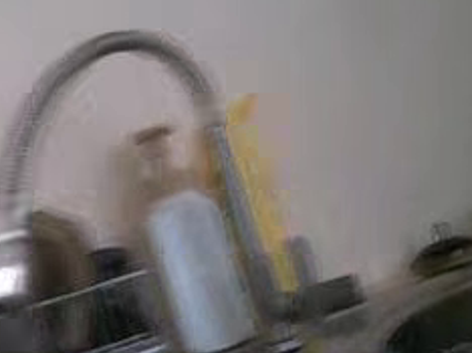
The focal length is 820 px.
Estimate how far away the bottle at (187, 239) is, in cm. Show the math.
Physical size ≈ 18.8 cm
Edges: (150, 128), (224, 350)
Size in pixels = √((224 − 150)² + (350 − 128)²) = 234 px
Depth = focal length × physical size / size in pixels = 820 × 18.8 / 234 = 65.9 cm
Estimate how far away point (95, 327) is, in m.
0.632
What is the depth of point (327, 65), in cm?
75.7
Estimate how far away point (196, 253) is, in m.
0.650
